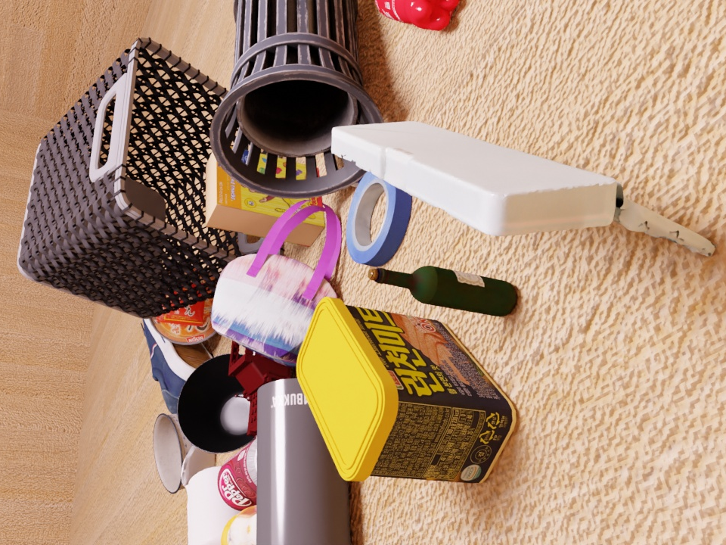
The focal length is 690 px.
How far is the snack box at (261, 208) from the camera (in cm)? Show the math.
Edges: (205, 182), (319, 235)
True size ~ 14.3 cm
Size in the image = sqrt((319 - 205)**2 + (235 - 182)**2) = 126 px
Depth = focal length * true size / size in the image = 690 * 14.3 / 126 = 78.3 cm
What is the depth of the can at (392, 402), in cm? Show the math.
Edges: (308, 404), (514, 404)
True size ~ 14.2 cm
Size in the image = 514 - 308 = 206 px
Depth = focal length * true size / size in the image = 690 * 14.2 / 206 = 47.6 cm
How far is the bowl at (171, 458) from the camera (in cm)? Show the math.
Edges: (165, 413), (174, 493)
True size ~ 11.9 cm
Size in the image = sqrt((174 - 165)**2 + (493 - 413)**2) = 81 px
Depth = focal length * true size / size in the image = 690 * 11.9 / 81 = 101.4 cm
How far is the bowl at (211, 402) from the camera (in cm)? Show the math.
Edges: (216, 356), (216, 453)
True size ~ 11.8 cm
Size in the image = 453 - 356 = 97 px
Depth = focal length * true size / size in the image = 690 * 11.8 / 97 = 83.9 cm
